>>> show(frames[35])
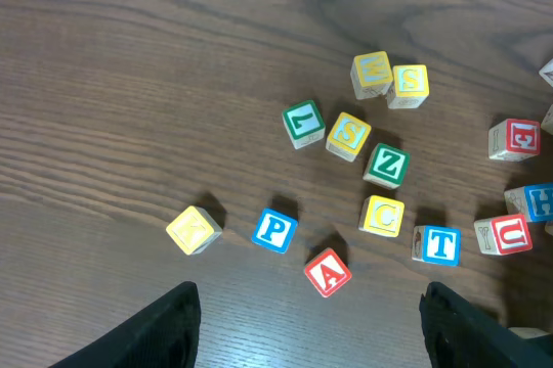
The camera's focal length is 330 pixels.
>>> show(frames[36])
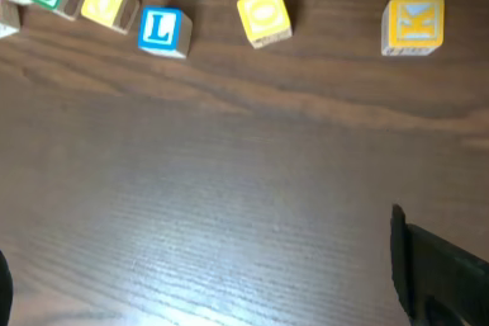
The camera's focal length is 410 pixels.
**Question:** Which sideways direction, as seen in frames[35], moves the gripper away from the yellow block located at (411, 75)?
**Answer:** left

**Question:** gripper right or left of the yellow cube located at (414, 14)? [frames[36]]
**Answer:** left

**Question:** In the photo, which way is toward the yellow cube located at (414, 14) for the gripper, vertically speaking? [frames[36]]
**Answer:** up

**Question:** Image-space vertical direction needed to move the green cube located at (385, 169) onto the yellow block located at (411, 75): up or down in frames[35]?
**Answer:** up

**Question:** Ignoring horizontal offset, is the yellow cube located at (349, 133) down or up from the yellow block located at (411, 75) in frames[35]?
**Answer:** down

